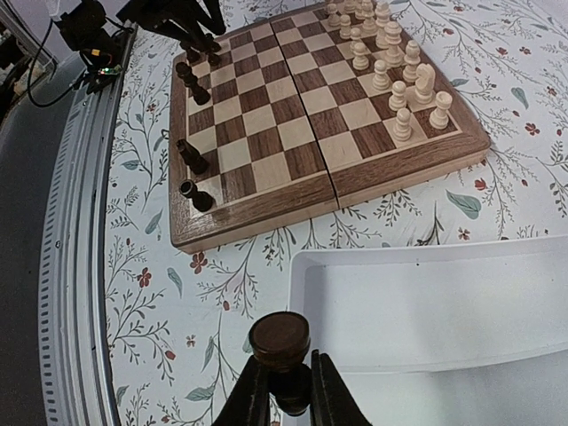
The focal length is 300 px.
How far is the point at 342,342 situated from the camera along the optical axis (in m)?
0.202

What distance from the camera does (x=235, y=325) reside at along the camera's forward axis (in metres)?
0.228

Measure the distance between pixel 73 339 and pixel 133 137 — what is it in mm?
262

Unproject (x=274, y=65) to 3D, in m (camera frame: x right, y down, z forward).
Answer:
(-0.012, -0.158, 0.303)

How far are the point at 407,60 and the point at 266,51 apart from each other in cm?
16.6

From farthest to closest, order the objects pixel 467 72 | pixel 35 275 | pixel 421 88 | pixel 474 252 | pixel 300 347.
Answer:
pixel 35 275 → pixel 467 72 → pixel 421 88 → pixel 474 252 → pixel 300 347

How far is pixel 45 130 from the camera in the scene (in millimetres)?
460

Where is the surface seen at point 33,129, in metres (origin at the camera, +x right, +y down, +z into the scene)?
(-0.556, -0.180, 0.490)

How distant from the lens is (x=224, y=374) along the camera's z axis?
0.699 feet

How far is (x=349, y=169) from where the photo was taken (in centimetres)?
22.9

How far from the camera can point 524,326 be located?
0.166 m

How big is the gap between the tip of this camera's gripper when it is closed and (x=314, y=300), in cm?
12.9

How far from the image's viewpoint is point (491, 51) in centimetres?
27.5

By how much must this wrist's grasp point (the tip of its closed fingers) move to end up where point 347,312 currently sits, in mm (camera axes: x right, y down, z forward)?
(44, 22, 116)

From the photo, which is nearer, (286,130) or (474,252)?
(474,252)

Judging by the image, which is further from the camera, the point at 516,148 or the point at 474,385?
the point at 516,148

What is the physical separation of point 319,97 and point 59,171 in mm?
407

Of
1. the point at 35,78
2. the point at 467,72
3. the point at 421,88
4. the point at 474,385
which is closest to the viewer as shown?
the point at 474,385

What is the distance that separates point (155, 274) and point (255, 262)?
0.101 m

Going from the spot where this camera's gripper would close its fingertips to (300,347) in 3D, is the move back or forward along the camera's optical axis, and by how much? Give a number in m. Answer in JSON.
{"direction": "back", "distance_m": 0.020}

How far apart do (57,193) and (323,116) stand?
39.2 cm

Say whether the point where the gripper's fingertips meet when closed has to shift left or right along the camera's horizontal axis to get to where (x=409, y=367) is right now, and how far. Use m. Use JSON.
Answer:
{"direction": "right", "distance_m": 0.086}

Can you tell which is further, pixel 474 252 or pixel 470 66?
pixel 470 66

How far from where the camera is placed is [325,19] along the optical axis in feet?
1.057

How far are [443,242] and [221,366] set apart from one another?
20.0cm

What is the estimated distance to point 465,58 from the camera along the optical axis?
280 mm

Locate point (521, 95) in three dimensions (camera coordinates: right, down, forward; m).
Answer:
(0.256, -0.125, 0.243)
